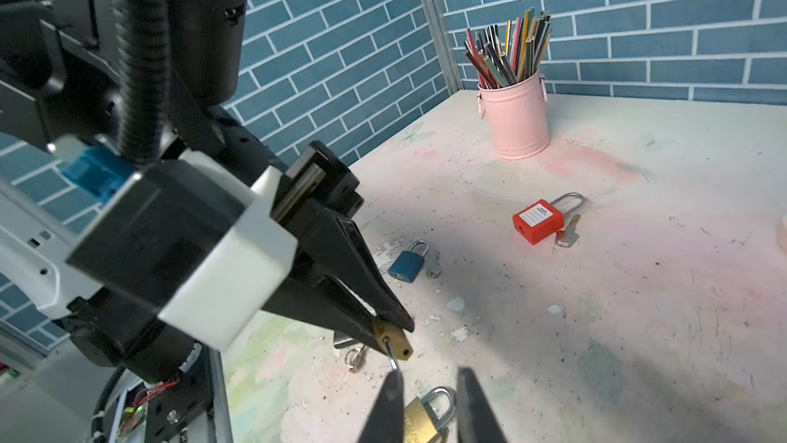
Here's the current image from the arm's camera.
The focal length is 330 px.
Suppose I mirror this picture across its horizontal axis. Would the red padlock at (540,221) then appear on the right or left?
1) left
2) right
2
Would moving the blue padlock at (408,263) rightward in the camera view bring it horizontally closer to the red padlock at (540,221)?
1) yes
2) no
1
